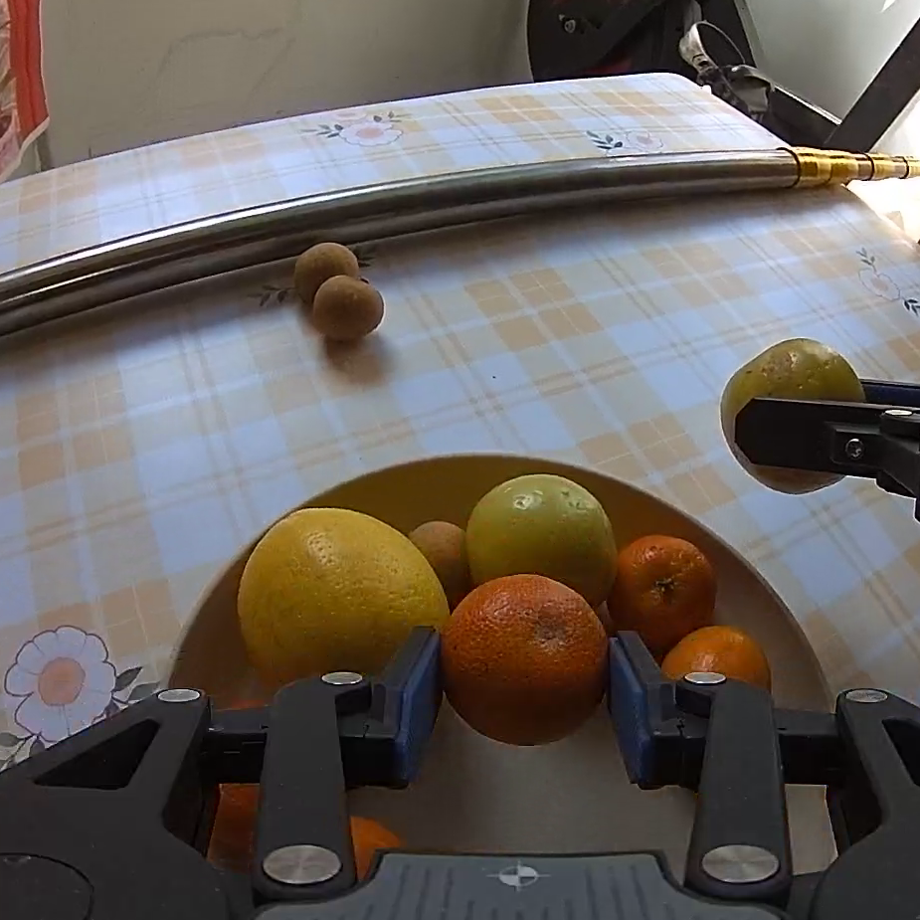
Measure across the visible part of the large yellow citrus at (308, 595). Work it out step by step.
True span ≈ 5.3 cm
Endpoints: (236, 606), (437, 576)
Apparent span = √((437 - 236)² + (606 - 576)²) = 203 px
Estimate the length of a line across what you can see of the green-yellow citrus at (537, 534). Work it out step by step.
True span ≈ 4.4 cm
Endpoints: (467, 521), (617, 549)
Apparent span = √((617 - 467)² + (549 - 521)²) = 153 px
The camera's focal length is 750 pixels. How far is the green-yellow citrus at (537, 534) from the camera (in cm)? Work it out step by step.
Distance from the camera = focal length · true span / apparent span = 750 · 4.4 / 153 = 21.6 cm
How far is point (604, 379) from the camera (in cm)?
31.5
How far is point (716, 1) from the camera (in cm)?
93.7
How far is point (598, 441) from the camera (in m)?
0.29
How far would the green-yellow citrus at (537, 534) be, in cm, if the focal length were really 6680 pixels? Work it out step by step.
Distance from the camera = focal length · true span / apparent span = 6680 · 4.4 / 153 = 192.1 cm
